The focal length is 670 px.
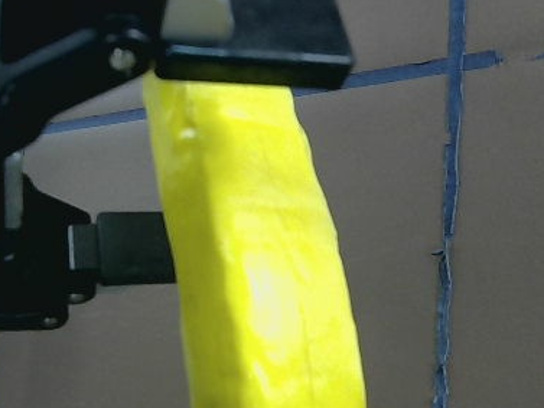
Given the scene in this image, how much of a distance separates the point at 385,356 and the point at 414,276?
4.8 cm

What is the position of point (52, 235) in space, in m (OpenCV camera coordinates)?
(-0.069, 0.010, 0.205)

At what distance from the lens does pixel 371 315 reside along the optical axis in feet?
1.282

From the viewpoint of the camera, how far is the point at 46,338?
0.531 meters

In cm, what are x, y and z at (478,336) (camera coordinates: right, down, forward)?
(10.7, 6.9, 35.8)

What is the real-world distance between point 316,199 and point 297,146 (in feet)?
0.042

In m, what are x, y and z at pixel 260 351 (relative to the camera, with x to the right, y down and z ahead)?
(-0.002, 0.027, 0.121)

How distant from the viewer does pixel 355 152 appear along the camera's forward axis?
42.1 centimetres

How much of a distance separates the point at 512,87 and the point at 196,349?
0.300m

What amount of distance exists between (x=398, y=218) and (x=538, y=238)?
0.076 meters

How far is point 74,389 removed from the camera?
1.647 feet

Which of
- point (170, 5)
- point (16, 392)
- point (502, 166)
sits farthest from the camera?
point (16, 392)

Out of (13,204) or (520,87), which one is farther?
(520,87)

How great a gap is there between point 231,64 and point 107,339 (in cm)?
41.1

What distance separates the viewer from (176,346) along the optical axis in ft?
1.509

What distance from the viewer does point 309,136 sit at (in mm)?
442

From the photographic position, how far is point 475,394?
0.352 meters

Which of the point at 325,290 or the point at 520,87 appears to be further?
the point at 520,87

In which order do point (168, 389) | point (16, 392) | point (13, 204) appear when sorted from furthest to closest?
point (16, 392) > point (168, 389) > point (13, 204)

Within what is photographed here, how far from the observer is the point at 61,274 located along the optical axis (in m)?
0.205

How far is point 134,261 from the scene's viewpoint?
21.7 centimetres

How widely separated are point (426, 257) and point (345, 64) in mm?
268

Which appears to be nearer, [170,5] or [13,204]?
[170,5]
